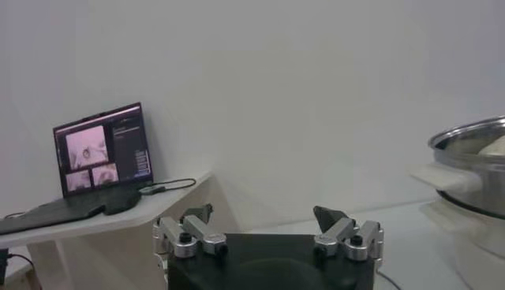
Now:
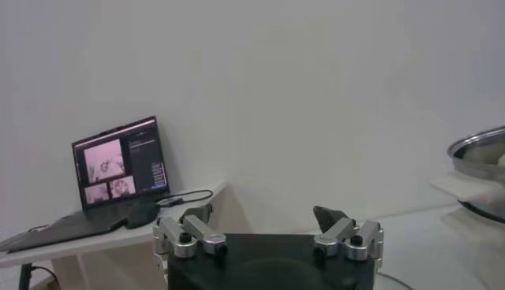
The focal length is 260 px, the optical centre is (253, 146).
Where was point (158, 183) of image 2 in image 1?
[142, 171]
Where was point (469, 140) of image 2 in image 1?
[450, 133]
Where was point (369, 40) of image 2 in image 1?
[359, 32]
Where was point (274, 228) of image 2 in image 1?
[258, 219]
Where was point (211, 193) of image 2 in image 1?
[194, 181]
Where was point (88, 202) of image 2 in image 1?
[69, 189]
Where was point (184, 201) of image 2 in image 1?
[166, 189]
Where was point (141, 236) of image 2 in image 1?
[119, 221]
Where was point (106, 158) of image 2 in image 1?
[88, 145]
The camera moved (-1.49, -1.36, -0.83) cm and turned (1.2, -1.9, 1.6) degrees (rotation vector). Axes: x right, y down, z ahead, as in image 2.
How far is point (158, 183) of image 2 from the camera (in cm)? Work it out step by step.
Match in image 1: (142, 171)
Lens distortion: small
With the camera's turn undone = (142, 171) rotated by (-1.2, 1.9, -1.6) degrees = (153, 179)
Shift in x = 153 − 158 = -5 px, too small to triangulate
Depth by eye ≈ 84.1 cm
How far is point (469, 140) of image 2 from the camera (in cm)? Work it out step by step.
Match in image 1: (450, 133)
Lens distortion: small
With the camera's turn undone = (450, 133) rotated by (-1.2, 1.9, -1.6) degrees = (463, 132)
Shift in y = 132 − 140 = -8 px, too small to triangulate
Depth by eye ≈ 44.3 cm
